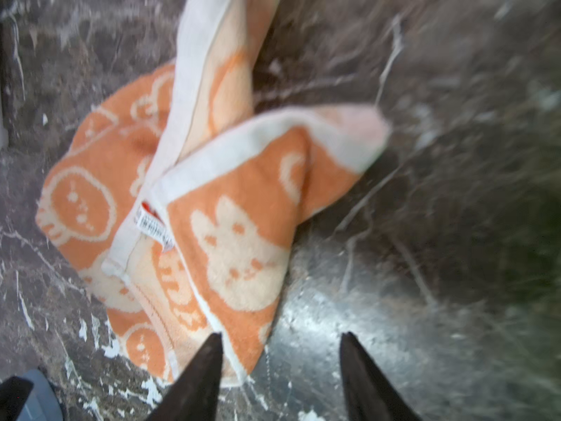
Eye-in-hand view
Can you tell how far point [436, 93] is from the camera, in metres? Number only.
0.110

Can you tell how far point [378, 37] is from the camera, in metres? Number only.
0.117

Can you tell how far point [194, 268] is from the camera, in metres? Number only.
0.134

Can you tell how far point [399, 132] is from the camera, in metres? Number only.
0.118

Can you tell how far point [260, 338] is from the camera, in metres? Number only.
0.148

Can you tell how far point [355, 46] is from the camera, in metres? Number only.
0.122

